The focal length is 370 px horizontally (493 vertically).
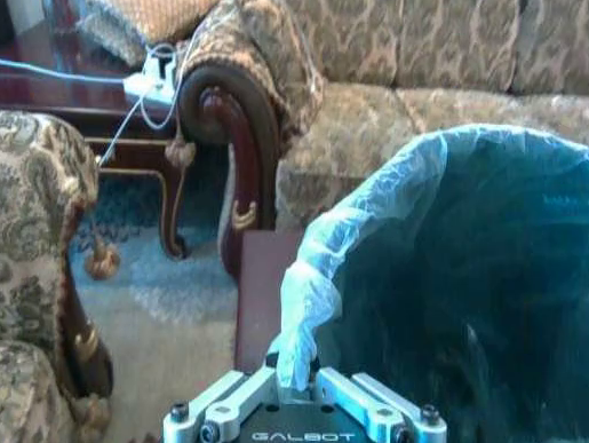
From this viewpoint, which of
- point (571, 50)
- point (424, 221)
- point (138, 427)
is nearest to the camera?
point (424, 221)

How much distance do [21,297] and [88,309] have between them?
0.66 meters

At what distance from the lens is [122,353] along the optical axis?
3.905 ft

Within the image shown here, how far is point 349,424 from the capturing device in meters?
0.13

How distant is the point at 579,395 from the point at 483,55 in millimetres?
1670

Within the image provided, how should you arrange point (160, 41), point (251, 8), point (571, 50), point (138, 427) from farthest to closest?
point (571, 50) > point (160, 41) > point (251, 8) > point (138, 427)

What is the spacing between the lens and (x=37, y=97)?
1.21m

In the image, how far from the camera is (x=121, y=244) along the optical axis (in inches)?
58.75

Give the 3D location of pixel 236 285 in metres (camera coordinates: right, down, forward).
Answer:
(-0.228, 0.187, 1.421)

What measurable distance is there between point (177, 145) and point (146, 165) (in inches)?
5.82

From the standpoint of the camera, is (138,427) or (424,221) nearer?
(424,221)

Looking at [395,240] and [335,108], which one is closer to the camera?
[395,240]

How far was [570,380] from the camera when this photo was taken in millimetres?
253

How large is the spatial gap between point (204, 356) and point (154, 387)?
6.72 inches

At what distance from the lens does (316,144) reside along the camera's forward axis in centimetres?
124.4

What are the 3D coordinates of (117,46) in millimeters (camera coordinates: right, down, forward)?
(-687, -507, 1411)

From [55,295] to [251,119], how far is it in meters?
0.66

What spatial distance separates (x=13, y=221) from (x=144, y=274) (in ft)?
2.55

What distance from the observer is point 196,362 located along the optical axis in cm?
120.1

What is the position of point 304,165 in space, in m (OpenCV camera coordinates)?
(0.030, -0.133, 1.200)

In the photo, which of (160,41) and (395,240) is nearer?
(395,240)

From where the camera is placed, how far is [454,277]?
0.858ft

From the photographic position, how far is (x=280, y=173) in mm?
1214
